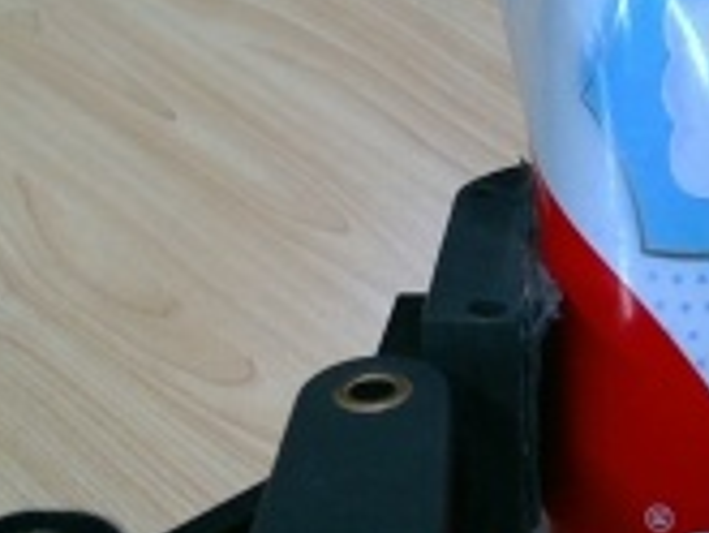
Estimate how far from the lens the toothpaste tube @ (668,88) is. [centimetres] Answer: Roughly 7.8 cm from the viewpoint.
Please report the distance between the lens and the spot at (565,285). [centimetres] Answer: Looks like 8.4 cm.
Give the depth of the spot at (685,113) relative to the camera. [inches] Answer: The spot at (685,113) sits about 3.1 in away.
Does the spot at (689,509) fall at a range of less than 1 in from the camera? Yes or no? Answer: No.
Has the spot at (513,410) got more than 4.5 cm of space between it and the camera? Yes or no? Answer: Yes.
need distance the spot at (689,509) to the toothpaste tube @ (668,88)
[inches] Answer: Straight line: 1.5 in.
